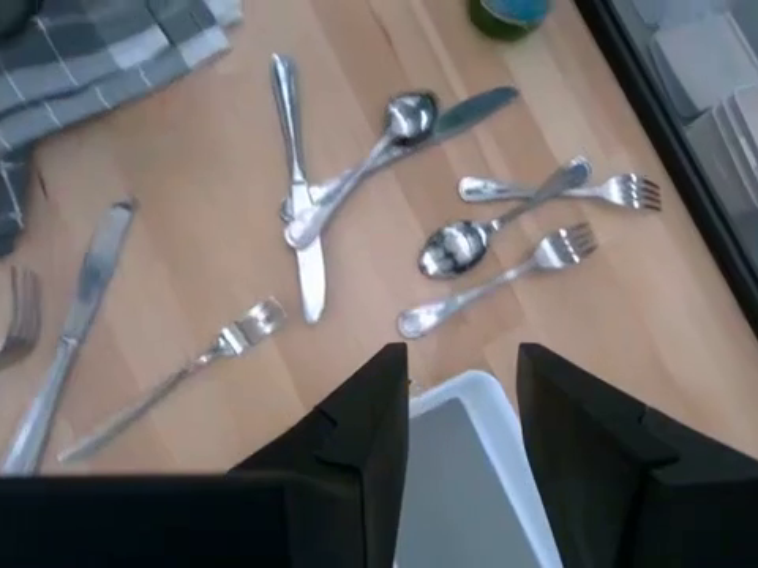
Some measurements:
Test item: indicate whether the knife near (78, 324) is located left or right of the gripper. left
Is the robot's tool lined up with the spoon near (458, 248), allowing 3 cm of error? No
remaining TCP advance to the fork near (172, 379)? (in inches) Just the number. 8.3
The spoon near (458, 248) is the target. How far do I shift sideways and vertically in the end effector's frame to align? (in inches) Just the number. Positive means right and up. (0.9, -2.5)
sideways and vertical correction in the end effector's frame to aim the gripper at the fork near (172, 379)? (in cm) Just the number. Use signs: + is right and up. (-17.9, -13.1)
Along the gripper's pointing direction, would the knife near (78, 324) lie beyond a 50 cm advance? No
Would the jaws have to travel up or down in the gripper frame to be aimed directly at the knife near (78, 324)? down
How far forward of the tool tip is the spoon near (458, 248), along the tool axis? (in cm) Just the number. 29.5
